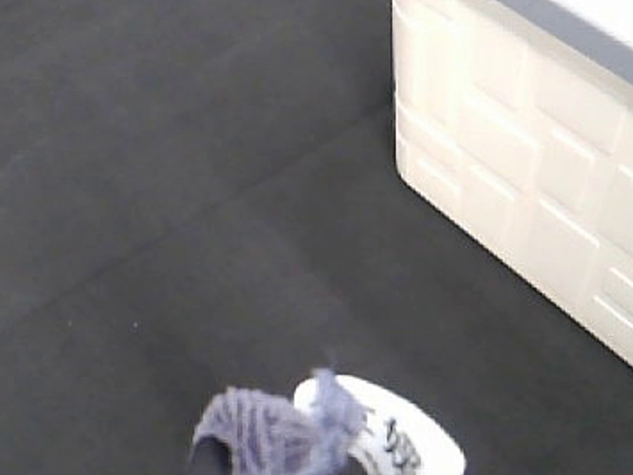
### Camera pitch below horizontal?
53 degrees

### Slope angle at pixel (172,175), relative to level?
0 degrees

